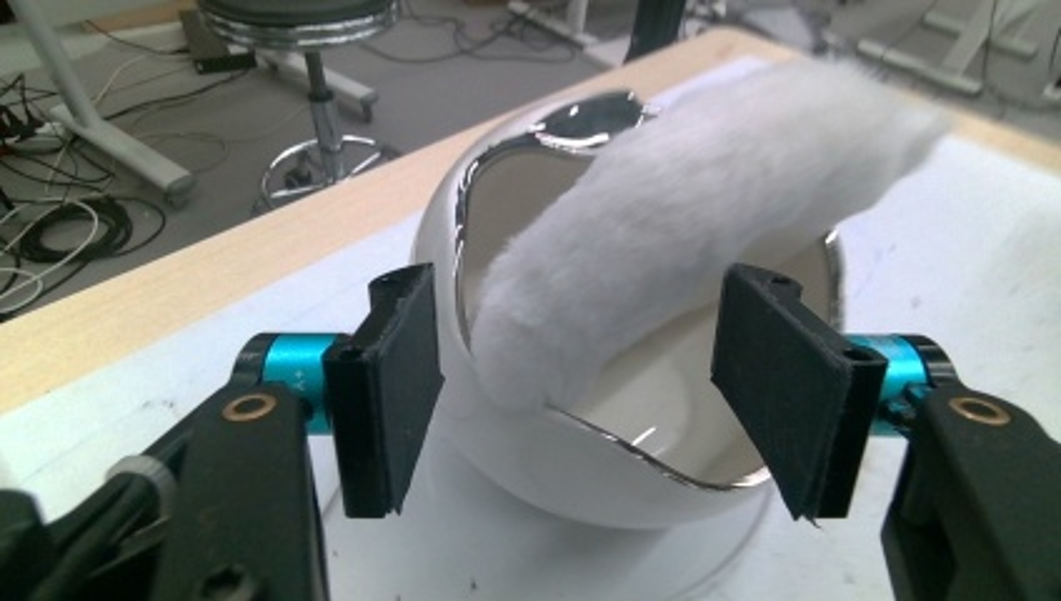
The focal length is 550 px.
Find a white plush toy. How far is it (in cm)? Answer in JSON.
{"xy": [774, 154], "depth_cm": 8.7}
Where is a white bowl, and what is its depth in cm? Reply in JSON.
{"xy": [641, 459], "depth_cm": 11.8}
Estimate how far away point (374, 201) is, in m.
0.324
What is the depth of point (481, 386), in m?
0.120
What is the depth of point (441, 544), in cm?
17.2
